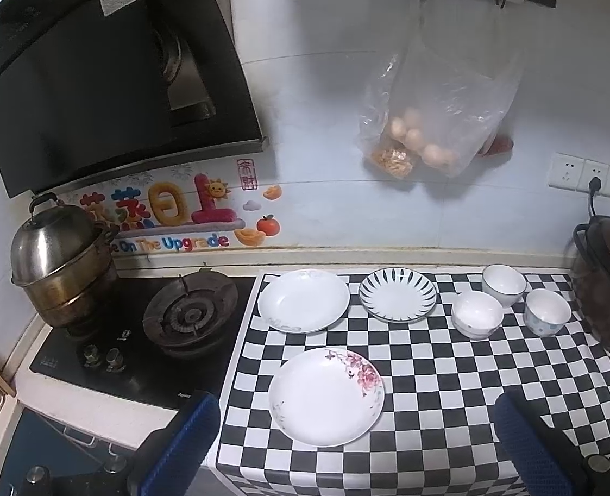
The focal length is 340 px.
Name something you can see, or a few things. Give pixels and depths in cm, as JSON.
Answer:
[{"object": "floral plate", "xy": [326, 395], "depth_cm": 57.6}, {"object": "checkered tabletop", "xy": [463, 388], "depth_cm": 54.5}, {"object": "gas stove", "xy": [191, 314], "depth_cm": 75.4}, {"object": "plain white plate", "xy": [303, 300], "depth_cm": 79.8}]

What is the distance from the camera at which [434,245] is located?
799 millimetres

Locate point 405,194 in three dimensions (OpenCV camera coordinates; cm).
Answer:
(22.4, -12.5, 72.8)

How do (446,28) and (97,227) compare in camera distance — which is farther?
(97,227)

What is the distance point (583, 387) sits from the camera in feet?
1.556

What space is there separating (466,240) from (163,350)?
0.784m

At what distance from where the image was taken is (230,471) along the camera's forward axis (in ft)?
1.537

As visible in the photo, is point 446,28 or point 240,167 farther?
point 240,167

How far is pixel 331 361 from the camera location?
626 mm

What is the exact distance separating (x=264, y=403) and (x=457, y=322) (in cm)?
43.7

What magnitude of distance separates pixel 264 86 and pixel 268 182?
0.220 m

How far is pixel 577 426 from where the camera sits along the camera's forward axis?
0.411 m

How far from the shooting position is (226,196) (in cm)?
77.6

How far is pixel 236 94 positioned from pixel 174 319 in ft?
1.705

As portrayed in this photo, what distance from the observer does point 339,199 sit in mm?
755

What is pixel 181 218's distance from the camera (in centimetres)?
82.0

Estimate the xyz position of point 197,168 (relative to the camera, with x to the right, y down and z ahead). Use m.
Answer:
(-0.252, -0.188, 0.734)
